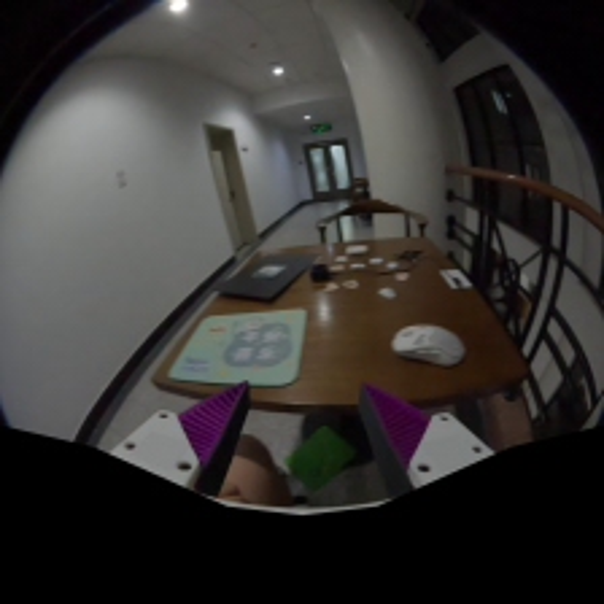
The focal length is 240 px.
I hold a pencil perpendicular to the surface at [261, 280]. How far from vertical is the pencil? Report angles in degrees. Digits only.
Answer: 0
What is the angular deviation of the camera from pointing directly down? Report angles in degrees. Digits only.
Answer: 59
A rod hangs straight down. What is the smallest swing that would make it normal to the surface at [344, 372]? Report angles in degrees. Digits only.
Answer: 0
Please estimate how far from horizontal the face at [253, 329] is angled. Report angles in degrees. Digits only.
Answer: 2
